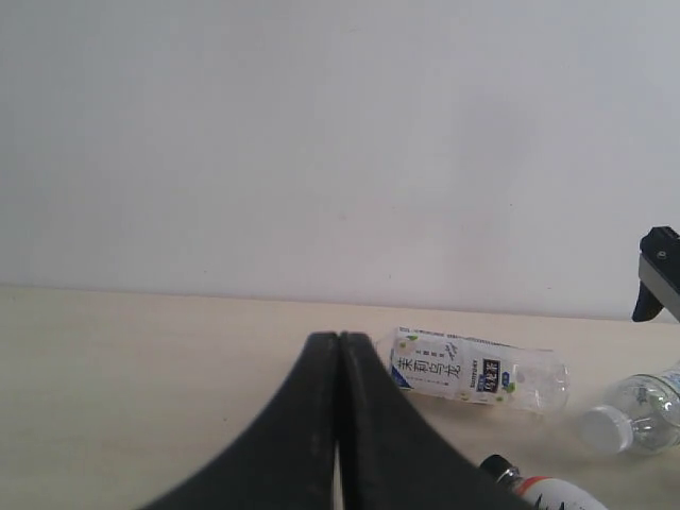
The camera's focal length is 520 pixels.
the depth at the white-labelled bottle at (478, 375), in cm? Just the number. 50.1
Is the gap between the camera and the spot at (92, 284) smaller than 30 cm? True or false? False
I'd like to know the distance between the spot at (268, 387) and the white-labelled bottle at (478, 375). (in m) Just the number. 0.205
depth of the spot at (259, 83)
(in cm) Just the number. 62.7
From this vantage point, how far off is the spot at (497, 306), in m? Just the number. 0.774
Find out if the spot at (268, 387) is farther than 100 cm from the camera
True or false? False
